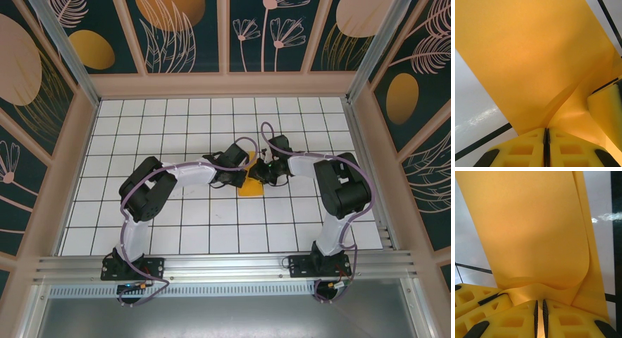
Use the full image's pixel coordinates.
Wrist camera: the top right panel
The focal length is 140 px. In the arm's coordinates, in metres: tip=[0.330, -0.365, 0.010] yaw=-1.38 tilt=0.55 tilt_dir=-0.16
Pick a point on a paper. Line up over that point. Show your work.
Paper: at (535, 59)
Going straight down, the gripper lands at: (546, 133)
Gap right in the image ≈ -0.007 m
Gap up in the image ≈ 0.051 m
Image right, in the arm's axes = (cos(yaw), sin(yaw)) = (cos(-1.38), sin(-1.38)) = (0.190, -0.982)
Image up, in the arm's axes = (-sin(yaw), cos(yaw)) = (0.982, 0.190)
Move = gap right * image right + gap up * image up = -0.007 * (0.190, -0.982) + 0.051 * (0.982, 0.190) = (0.049, 0.017) m
New position = tip + move = (0.330, -0.365) + (0.049, 0.017) = (0.379, -0.348) m
Distance to move = sqrt(0.049^2 + 0.017^2) = 0.052 m
Already lined up (within 0.02 m)? 0.052 >= 0.02, so no
